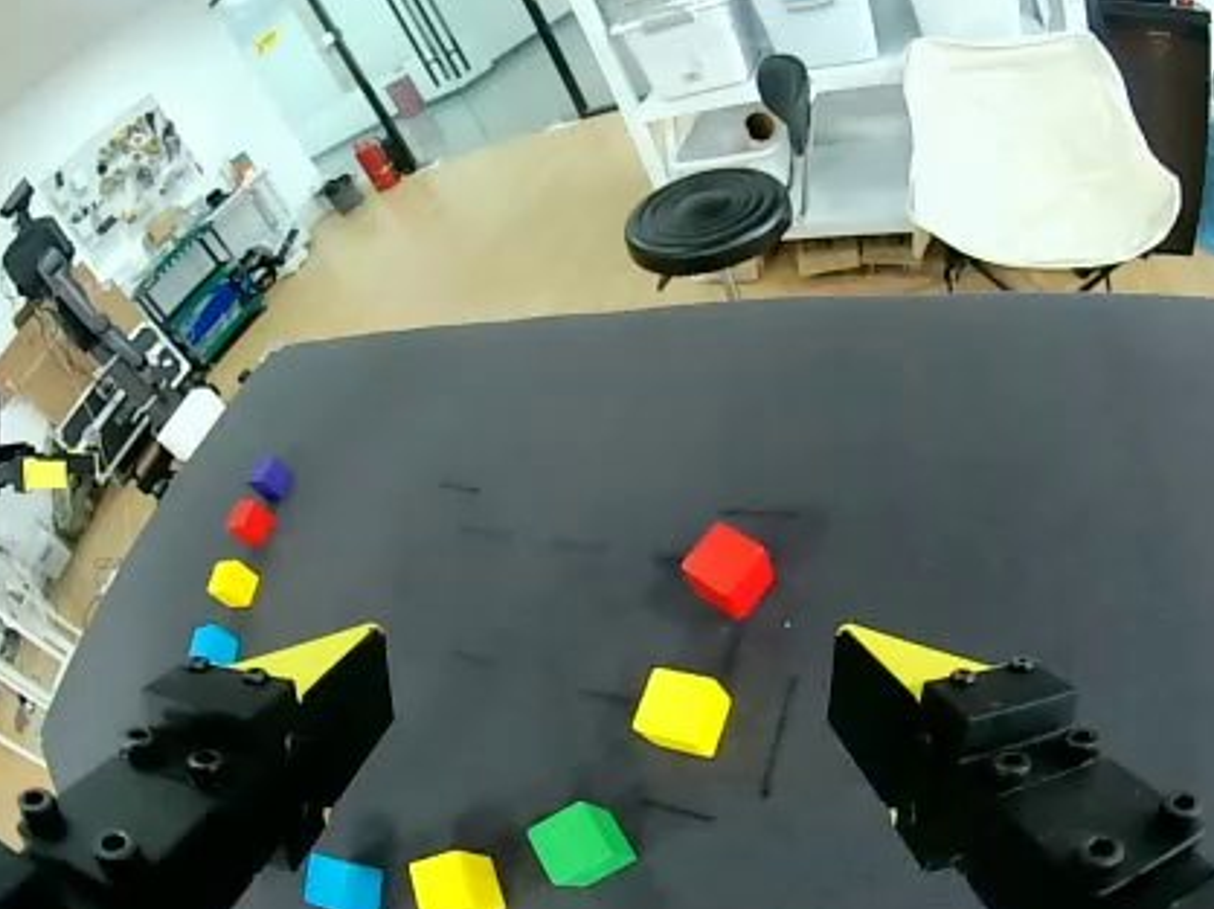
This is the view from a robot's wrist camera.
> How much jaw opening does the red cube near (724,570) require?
Probably around 1.6 inches.
